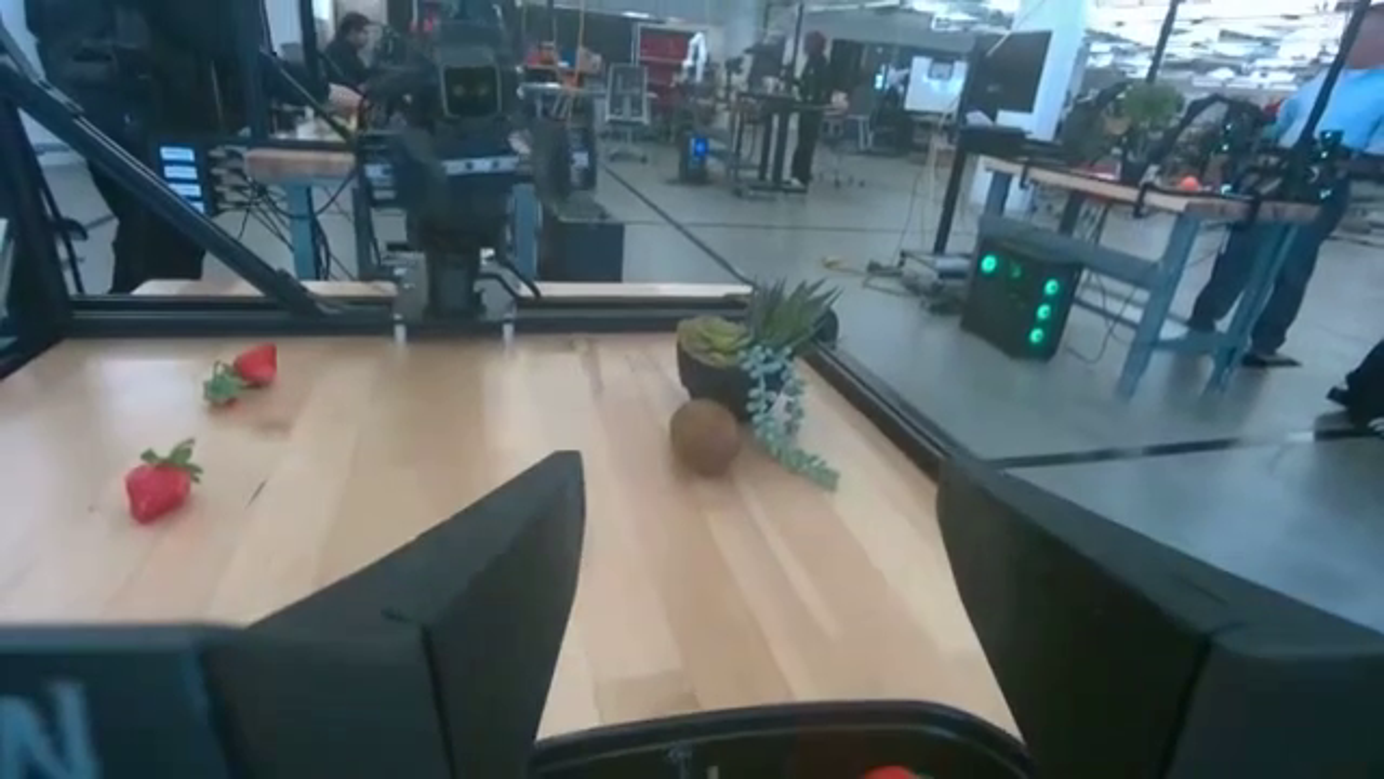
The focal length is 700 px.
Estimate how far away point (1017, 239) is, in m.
3.257
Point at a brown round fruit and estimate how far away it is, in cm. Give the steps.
Location: (703, 431)
Edge pixels: (706, 401), (706, 474)
Apparent size = 474 − 401 = 73 px
Physical size ≈ 5.5 cm
Depth = focal length × physical size ÷ apparent size = 700 × 5.5 ÷ 73 = 52.7 cm
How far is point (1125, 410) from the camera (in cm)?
281.2
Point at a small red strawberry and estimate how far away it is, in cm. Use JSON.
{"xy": [223, 388], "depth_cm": 55.2}
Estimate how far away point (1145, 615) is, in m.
0.063
